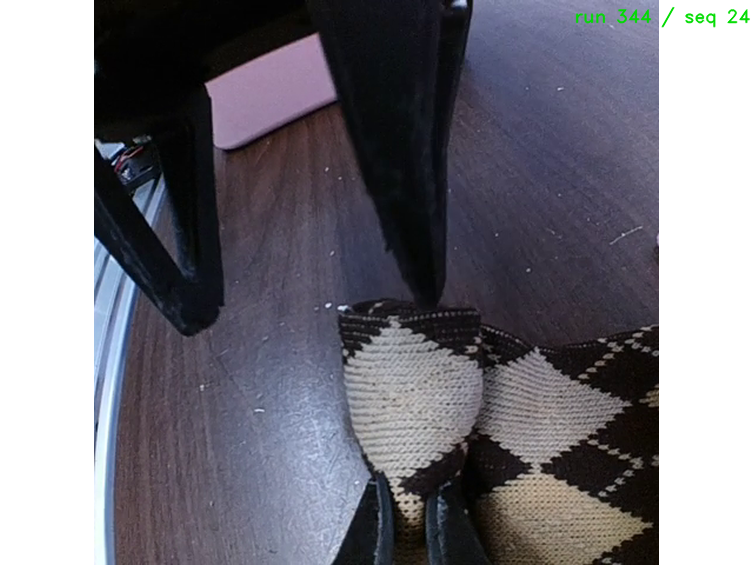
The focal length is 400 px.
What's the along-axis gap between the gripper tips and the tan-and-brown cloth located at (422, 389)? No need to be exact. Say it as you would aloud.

seven millimetres

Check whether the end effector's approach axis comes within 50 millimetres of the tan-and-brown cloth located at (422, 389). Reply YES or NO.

YES

